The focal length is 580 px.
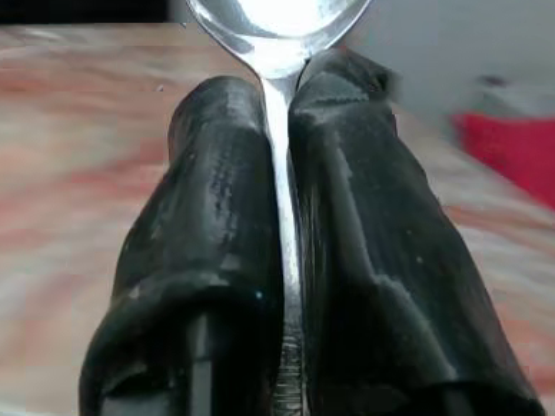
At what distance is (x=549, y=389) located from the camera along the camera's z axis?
283mm

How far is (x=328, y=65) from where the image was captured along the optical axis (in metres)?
0.089

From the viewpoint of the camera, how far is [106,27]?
2.761 feet

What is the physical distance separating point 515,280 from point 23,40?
72.5cm

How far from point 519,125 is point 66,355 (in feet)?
2.581

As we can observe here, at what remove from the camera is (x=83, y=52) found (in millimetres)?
793

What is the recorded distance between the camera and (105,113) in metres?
0.543

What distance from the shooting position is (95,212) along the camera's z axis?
0.379 m

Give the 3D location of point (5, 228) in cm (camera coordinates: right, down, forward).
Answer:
(-16.8, 1.2, 35.2)

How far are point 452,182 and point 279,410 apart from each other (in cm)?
47.7

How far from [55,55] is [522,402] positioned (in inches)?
32.47

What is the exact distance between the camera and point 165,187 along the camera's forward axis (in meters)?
0.070

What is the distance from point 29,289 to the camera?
0.303 m

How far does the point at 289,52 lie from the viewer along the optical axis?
105mm

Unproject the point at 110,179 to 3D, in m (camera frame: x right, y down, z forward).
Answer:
(-0.123, -0.021, 0.423)

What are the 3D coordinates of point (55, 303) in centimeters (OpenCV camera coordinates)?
(-11.4, 4.9, 29.7)
